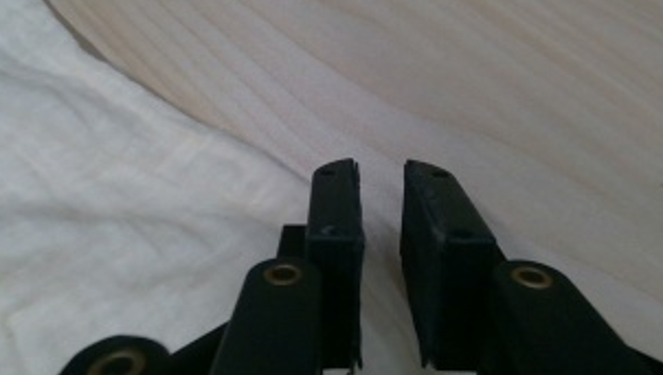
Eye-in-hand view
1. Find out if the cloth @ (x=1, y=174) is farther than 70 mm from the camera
Yes.
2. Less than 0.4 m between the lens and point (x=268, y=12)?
Yes.
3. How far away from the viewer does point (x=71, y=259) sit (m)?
Approximately 0.118 m.
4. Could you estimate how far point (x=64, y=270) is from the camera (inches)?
Approximately 4.6 in.
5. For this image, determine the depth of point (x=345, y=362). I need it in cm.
Approximately 7.7 cm.
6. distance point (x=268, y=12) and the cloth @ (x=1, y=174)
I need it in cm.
Approximately 8.8 cm.
